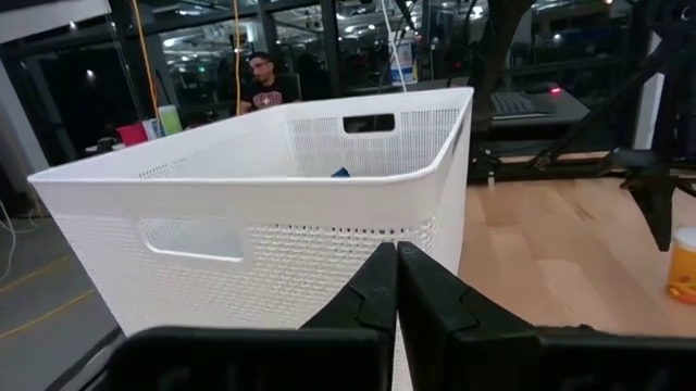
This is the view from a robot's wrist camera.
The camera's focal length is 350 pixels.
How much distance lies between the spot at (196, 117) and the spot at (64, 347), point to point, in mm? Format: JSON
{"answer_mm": 2412}
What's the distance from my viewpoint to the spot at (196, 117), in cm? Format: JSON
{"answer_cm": 351.8}
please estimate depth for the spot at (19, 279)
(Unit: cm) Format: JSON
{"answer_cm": 229.2}
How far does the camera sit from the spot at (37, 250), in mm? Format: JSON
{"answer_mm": 2695}
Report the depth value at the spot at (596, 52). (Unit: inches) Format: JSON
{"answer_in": 115.7}
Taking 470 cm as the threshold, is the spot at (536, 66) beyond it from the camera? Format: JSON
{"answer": false}
